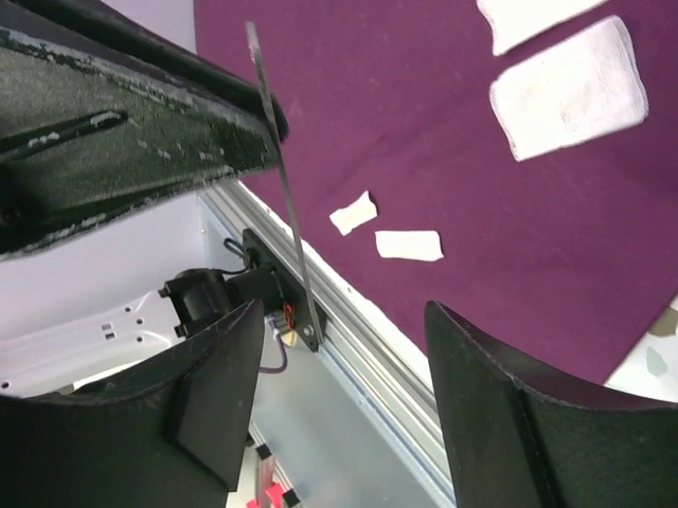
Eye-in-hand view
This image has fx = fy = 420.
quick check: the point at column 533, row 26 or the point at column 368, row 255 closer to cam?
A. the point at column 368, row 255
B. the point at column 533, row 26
B
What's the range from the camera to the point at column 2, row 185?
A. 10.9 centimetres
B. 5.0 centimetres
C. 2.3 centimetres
A
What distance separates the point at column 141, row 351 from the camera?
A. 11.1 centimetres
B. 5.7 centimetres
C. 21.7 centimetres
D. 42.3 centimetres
D
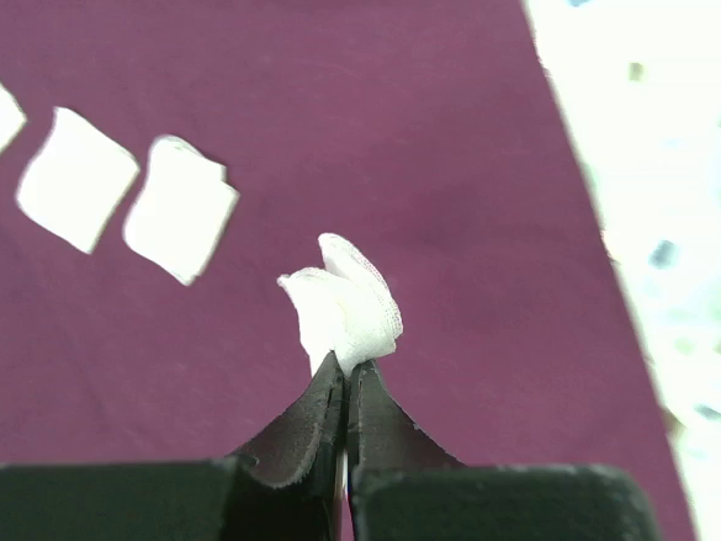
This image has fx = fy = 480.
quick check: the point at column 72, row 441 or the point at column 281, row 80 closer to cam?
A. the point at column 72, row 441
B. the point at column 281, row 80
B
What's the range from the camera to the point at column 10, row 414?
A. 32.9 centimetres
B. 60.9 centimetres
A
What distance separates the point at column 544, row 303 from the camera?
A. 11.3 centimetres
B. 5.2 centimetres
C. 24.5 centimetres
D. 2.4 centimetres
C
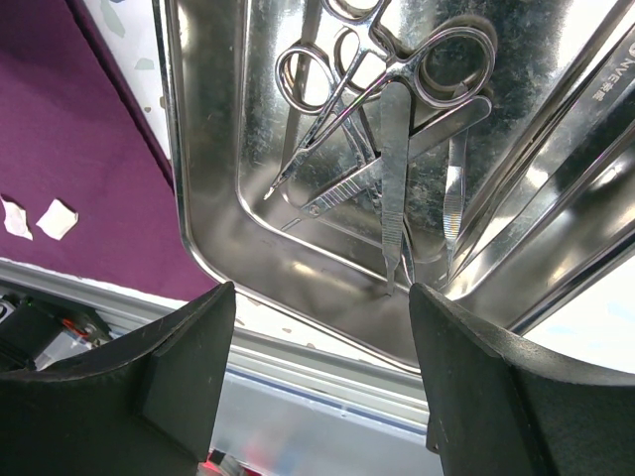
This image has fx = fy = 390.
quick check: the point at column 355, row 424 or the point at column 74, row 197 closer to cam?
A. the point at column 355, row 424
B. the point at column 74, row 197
B
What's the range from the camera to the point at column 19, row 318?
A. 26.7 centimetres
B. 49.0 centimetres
B
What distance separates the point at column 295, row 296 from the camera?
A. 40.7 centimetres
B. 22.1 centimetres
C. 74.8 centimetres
B
